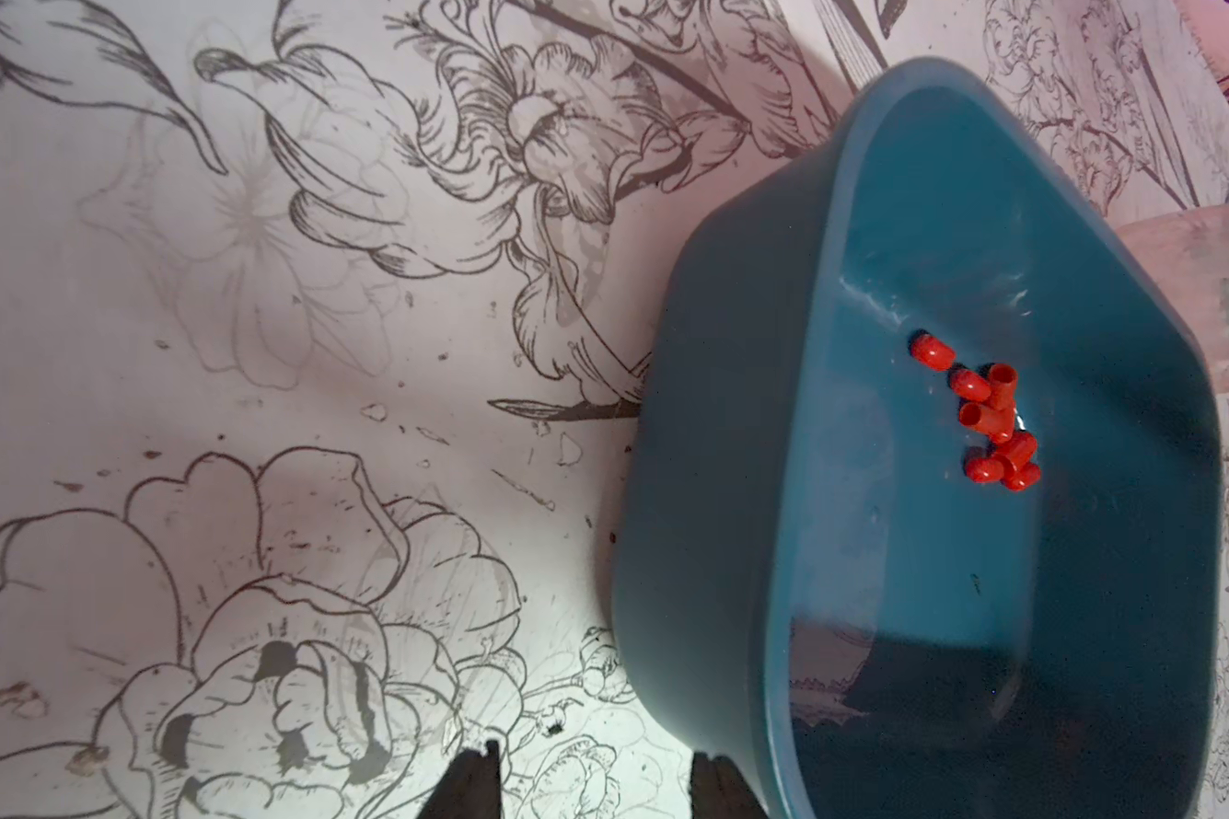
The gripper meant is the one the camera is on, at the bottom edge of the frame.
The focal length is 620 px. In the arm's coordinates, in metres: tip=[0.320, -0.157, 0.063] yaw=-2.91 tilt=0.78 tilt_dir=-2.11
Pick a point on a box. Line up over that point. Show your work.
Box: pixel (940, 659)
Where the gripper would land: (598, 788)
Offset right in the picture ≈ 0.192 m
Offset up in the picture ≈ -0.022 m (as if seen from straight overhead; perspective puts the point's pixel above the landing spot)
Picture right, in the arm's axes = (cos(yaw), sin(yaw)) = (cos(-2.91), sin(-2.91)) = (-0.973, -0.230)
Picture up, in the arm's axes = (-sin(yaw), cos(yaw)) = (0.230, -0.973)
Move = offset right × picture right + offset up × picture up = 0.192 × (-0.973, -0.230) + (-0.022) × (0.230, -0.973) = (-0.192, -0.023) m
New position = tip + move = (0.320, -0.157) + (-0.192, -0.023) = (0.128, -0.180) m
Distance to move = √((-0.192)² + (-0.023)²) = 0.193 m
Lined up to begin with (within 0.02 m)? 0.193 ≥ 0.02, so no
